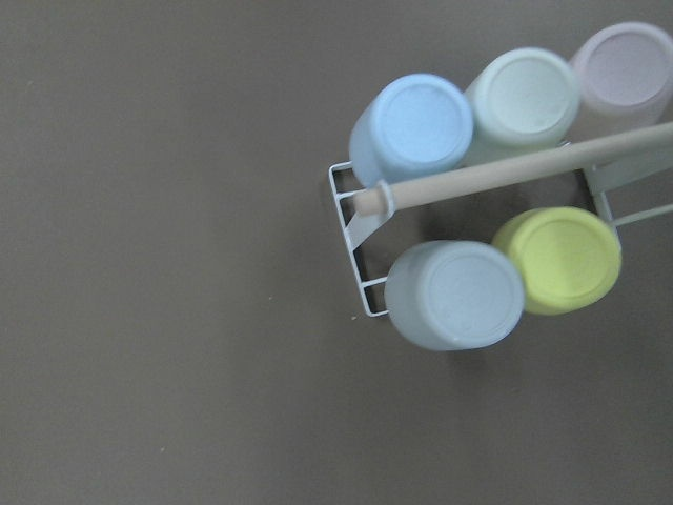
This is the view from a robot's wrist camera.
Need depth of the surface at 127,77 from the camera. Estimated at 38.6 cm.
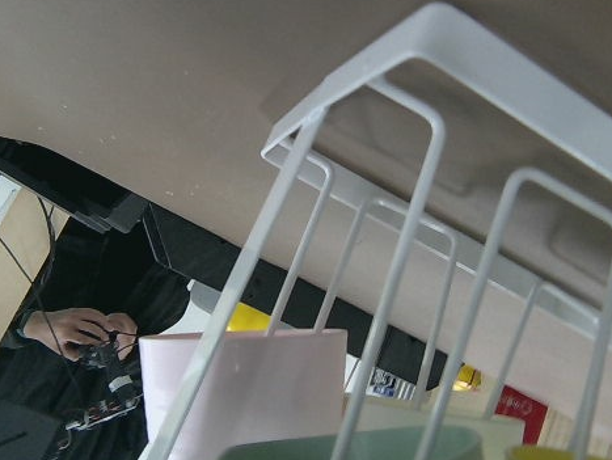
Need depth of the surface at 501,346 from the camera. Estimated at 50.4 cm.
